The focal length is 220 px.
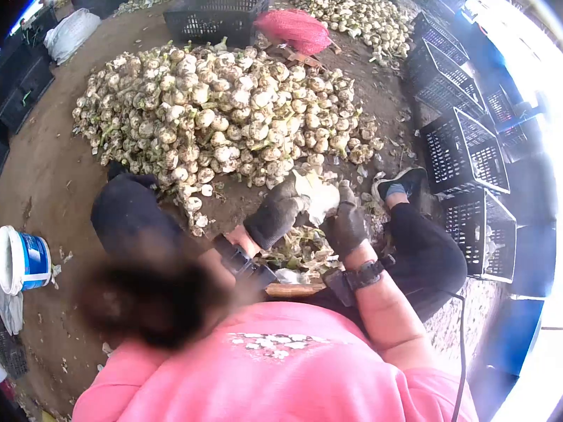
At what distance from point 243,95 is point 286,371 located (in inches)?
23.31

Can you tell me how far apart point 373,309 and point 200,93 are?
644 mm

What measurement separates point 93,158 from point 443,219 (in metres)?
1.413

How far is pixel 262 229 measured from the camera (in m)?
0.317

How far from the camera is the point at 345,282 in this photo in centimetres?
33.1

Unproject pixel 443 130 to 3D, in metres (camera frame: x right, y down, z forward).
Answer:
(0.636, -0.327, 0.635)

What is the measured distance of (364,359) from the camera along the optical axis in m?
0.166

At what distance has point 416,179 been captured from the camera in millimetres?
699

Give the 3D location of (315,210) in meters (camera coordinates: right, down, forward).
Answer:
(0.054, -0.001, 0.346)

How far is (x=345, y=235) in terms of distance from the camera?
1.098 ft

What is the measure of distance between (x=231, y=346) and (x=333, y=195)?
0.281m

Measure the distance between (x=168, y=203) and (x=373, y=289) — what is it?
0.622m

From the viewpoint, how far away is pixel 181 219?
0.620 meters

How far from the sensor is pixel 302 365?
159mm

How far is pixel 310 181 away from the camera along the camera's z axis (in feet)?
1.098

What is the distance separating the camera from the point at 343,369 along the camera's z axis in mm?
154

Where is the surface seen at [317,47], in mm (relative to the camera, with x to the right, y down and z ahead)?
(121, -567, 586)

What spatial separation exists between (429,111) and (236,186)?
97.7 cm
